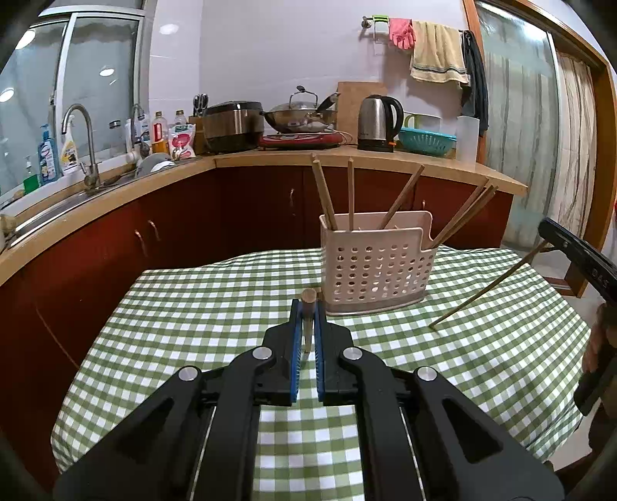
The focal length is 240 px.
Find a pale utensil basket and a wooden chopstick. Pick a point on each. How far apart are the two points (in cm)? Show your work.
Pale utensil basket: at (371, 270), depth ≈ 32.4 cm
Wooden chopstick: at (414, 178), depth ≈ 25.2 cm
Difference across the image ≈ 11.9 cm
Depth difference = 32.4 - 25.2 = 7.2 cm
Straight-line distance = √(difference across the image² + depth difference²) = √(11.9² + 7.2²) = 13.9 cm
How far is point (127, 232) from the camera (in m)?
0.51
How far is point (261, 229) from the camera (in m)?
0.91
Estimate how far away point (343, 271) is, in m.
0.32
